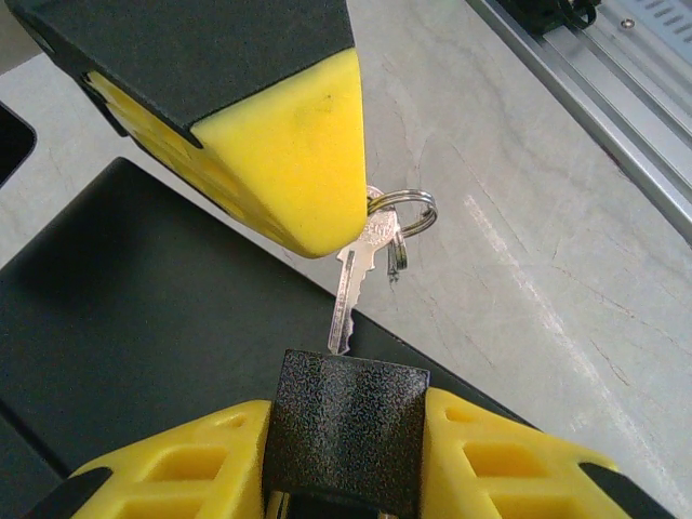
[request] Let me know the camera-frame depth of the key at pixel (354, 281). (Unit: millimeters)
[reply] Approx. 105 millimeters
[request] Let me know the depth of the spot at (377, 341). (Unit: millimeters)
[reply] Approx. 104 millimeters
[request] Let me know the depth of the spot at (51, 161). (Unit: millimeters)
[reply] Approx. 364 millimeters
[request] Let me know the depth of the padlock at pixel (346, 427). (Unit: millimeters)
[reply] Approx. 83 millimeters
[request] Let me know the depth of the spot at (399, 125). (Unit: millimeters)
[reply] Approx. 337 millimeters
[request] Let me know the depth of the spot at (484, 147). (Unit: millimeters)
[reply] Approx. 322 millimeters
